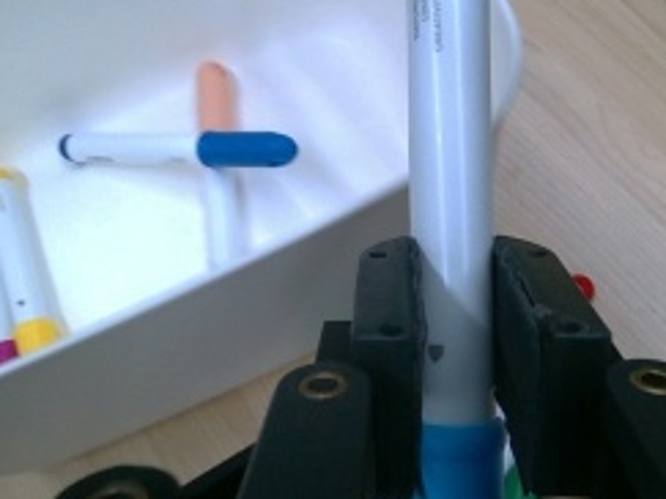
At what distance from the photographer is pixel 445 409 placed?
0.092 m

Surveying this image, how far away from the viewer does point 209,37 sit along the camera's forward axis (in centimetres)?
31.2

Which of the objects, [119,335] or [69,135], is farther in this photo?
[69,135]

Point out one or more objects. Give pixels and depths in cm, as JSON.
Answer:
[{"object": "yellow-ended marker", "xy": [20, 256], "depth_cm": 29.7}]

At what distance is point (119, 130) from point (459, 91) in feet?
0.871

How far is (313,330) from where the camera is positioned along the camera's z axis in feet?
0.756

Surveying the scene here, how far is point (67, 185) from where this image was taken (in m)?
0.319

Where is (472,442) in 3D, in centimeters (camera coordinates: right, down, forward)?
(2.2, 3.0, 9.0)

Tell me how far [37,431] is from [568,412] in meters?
0.186

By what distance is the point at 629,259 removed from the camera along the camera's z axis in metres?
0.261

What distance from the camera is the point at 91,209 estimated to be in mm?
313

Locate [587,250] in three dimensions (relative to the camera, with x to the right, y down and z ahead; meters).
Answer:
(0.119, 0.001, 0.266)

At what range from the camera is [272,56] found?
32.0cm

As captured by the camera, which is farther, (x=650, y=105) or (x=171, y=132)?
(x=171, y=132)

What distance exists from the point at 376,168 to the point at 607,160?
0.370ft

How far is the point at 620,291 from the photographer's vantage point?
25.8 centimetres

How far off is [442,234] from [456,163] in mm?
12

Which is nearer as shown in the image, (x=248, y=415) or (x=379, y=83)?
(x=248, y=415)
